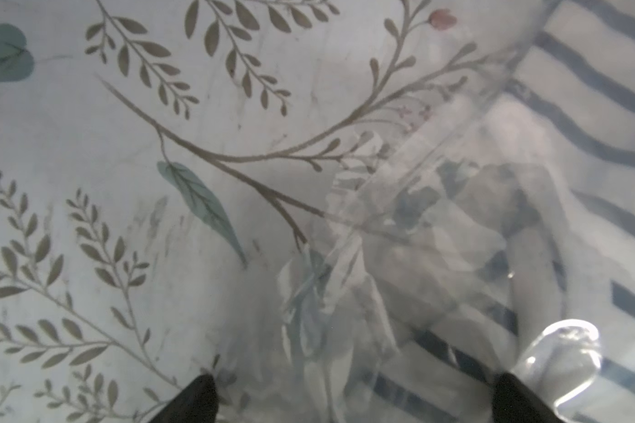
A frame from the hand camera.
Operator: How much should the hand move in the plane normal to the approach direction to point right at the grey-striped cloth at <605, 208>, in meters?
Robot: Right: 0.077 meters, up: 0.048 meters.
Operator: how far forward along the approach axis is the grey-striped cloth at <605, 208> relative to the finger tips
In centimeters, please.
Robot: 2.2 centimeters.
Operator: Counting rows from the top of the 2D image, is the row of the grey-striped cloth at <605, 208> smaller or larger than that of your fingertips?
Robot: Smaller.
